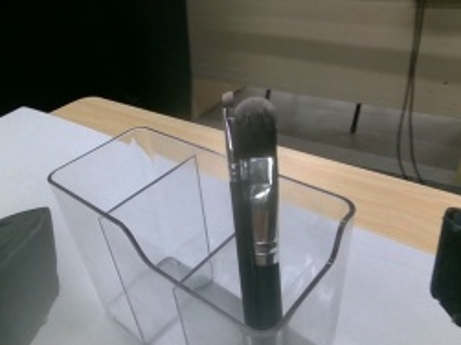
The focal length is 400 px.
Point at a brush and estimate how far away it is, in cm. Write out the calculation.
Pixel: (254, 217)
Edges: (233, 213), (279, 209)
Size in pixels = sqrt((279 - 233)^2 + (213 - 209)^2) = 46 px
Actual size: about 1.9 cm
Distance from the camera = focal length * actual size / size in pixels = 400 * 1.9 / 46 = 16.5 cm
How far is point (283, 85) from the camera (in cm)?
148.9
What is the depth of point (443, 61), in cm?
114.3
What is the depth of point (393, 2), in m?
1.13
